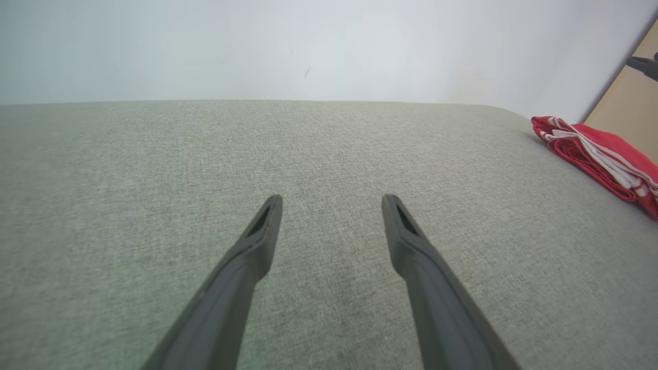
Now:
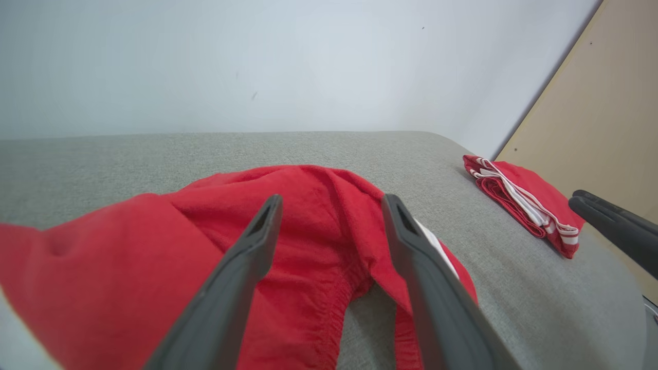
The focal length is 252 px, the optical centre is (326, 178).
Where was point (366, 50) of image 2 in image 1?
[417, 22]
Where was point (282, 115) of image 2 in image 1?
[332, 94]
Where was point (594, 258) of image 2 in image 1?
out of view
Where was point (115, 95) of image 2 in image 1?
[184, 77]
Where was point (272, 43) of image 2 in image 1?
[322, 21]
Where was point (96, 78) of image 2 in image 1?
[168, 62]
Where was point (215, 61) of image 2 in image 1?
[269, 41]
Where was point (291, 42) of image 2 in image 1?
[340, 19]
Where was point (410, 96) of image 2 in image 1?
[466, 71]
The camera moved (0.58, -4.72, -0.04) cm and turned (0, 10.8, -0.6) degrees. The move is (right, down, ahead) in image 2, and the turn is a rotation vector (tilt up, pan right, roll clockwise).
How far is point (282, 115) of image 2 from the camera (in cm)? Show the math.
Same point in image 1: (332, 94)
Lens distortion: small
With the camera's turn undone = (332, 94) rotated by (0, -10.8, 0.6) degrees = (285, 93)
Disparity in y = 93 - 115 = -22 px
Pixels from centre = 93 - 178 = -85 px
Depth = (focal length · move down - pixels from centre · move ahead) / disparity = (252 · (-4.72) - (-85) · (-0.04)) / (-22) = (-1189.44 - 3.4) / (-22) = -1192.84 / (-22) = 54.2 cm
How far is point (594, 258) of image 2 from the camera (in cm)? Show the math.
Same point in image 1: out of view, so can't triangulate
Depth ≈ 32.3 cm
